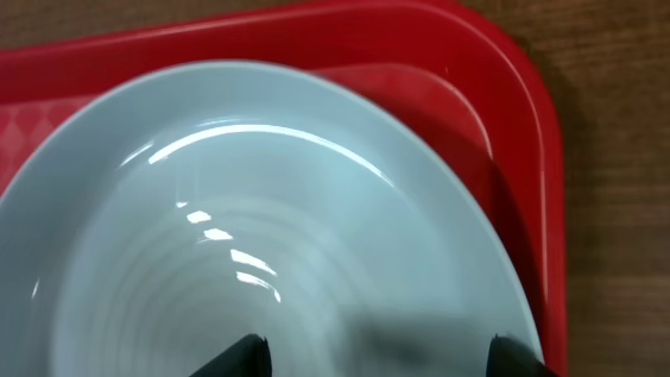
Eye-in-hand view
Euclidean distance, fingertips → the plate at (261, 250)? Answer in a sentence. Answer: The plate at (261, 250) lies roughly 5.1 cm from the fingertips.
